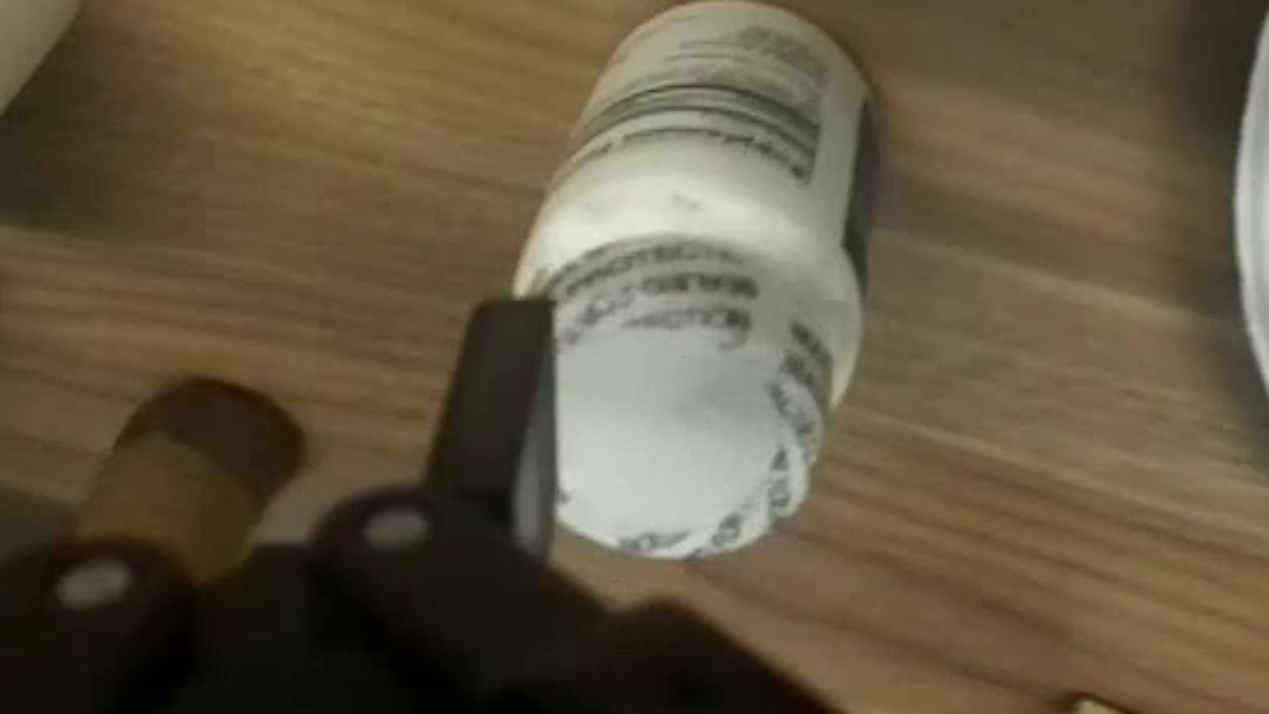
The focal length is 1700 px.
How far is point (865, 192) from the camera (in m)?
0.243
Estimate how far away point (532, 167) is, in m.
0.285
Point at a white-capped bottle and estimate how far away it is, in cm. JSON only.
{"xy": [701, 227], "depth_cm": 20.5}
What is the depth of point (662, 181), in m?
0.209
